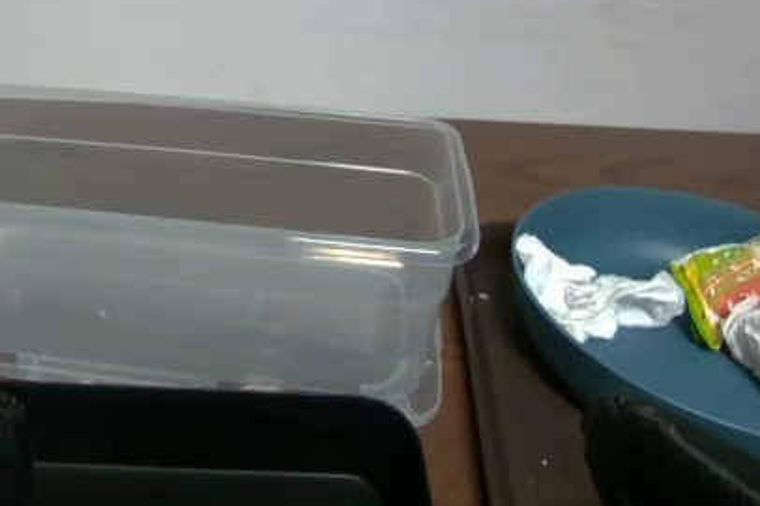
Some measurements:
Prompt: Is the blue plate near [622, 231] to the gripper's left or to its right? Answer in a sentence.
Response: The side of the gripper that the blue plate near [622, 231] is on is the right.

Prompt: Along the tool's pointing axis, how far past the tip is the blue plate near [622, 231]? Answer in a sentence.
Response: In the pointing direction, the distance still to close between the jaws and the blue plate near [622, 231] is 28.0 centimeters.

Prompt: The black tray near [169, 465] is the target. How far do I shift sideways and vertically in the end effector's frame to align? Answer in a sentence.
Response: The in-plane displacement from the gripper axis to the black tray near [169, 465] amounts to 5.9 centimeters to the left and 14.6 centimeters down.

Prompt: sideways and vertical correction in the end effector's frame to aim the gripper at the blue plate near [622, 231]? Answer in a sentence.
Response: The in-plane displacement from the gripper axis to the blue plate near [622, 231] amounts to 20.9 centimeters to the right and 11.7 centimeters down.

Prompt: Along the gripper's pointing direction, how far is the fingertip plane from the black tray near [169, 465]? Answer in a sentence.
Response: In the pointing direction, the distance still to close between the jaws and the black tray near [169, 465] is 11.8 centimeters.

